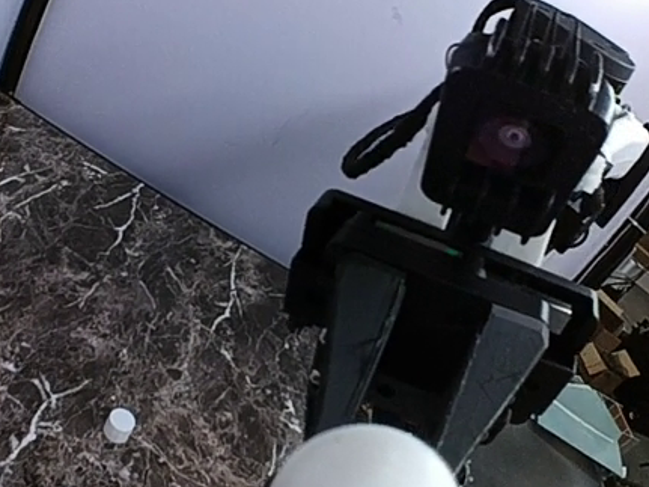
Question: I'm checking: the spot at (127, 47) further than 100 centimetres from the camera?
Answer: No.

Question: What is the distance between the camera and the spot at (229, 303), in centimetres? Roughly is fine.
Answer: 64 centimetres.

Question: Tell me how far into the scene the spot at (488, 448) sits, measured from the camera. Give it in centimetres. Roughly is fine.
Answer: 69 centimetres.

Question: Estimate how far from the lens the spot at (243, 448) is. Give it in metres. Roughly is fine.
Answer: 0.48 metres.

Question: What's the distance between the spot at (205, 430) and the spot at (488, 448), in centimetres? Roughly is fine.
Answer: 43 centimetres.

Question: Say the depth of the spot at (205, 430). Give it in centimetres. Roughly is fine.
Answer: 47 centimetres.

